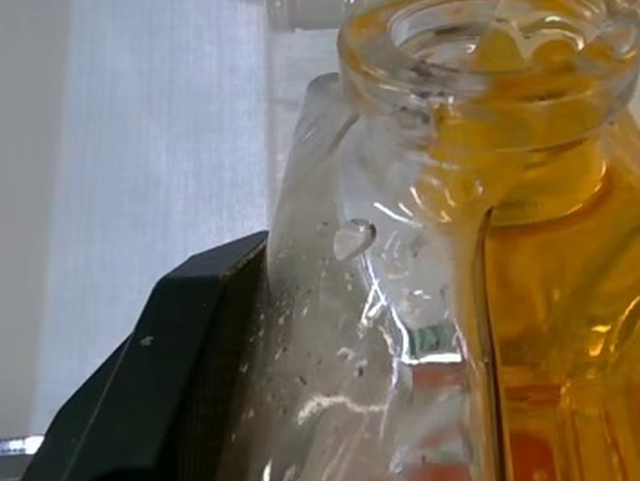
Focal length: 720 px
Q: Of pixel (x=156, y=129) and pixel (x=367, y=237), which sits deeper in the scene?
A: Pixel (x=156, y=129).
Q: What's the distance between pixel (x=156, y=129) and pixel (x=398, y=113)? Roughly is fine.
A: 0.69 m.
Q: Taking 0.038 m as the threshold, is pixel (x=398, y=113) beyond it from the camera?
A: Yes.
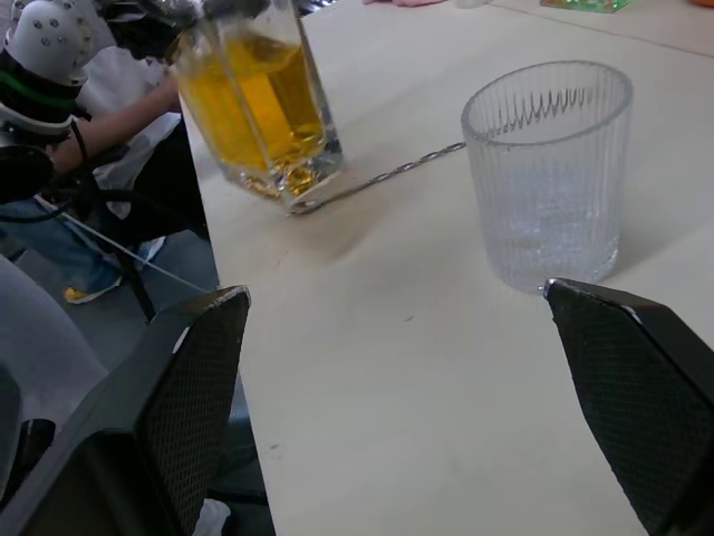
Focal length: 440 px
Q: Of pixel (x=260, y=175) and pixel (x=658, y=474), which sits deeper in the scene?
A: Pixel (x=260, y=175).
Q: What's the distance between pixel (x=172, y=125) and pixel (x=260, y=175)? Roughly is fine.
A: 0.99 m.
Q: Taking 0.6 m as the threshold, is pixel (x=172, y=125) beyond it from the camera?
A: Yes.
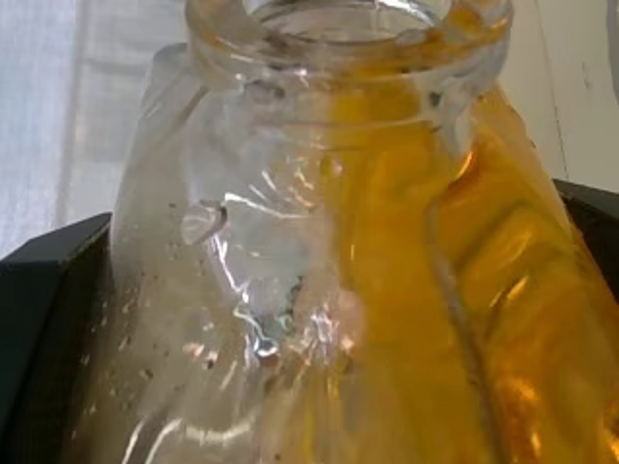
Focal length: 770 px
Q: Of pixel (x=10, y=360) and pixel (x=6, y=113), which sits deeper in the scene?
A: Pixel (x=6, y=113).
Q: What's the distance between pixel (x=22, y=371) and pixel (x=418, y=214)? Roughly is fine.
A: 0.04 m.
Q: Taking 0.04 m as the threshold, is pixel (x=140, y=266) beyond it from the camera?
A: Yes.
